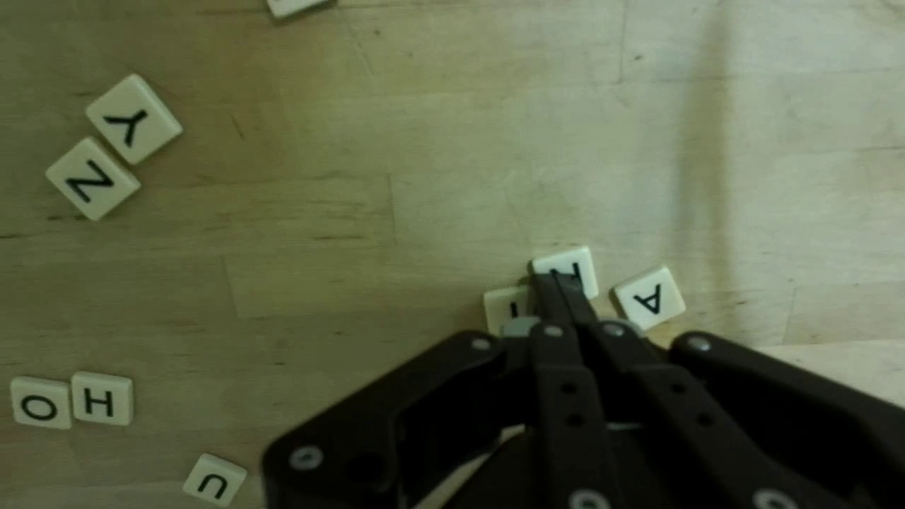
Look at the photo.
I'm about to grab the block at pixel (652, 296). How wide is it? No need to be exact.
2 cm

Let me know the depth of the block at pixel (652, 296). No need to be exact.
18 cm

